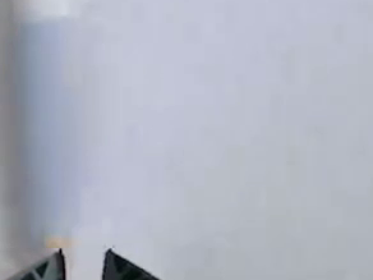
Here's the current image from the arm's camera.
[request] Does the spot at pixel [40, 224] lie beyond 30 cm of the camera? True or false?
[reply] False
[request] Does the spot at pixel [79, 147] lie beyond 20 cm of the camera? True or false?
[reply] False
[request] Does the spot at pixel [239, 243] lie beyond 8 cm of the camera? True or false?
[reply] True
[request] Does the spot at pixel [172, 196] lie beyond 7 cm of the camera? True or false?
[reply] True
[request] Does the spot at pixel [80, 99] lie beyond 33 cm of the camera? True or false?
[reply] False
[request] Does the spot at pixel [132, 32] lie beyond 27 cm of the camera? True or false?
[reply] False
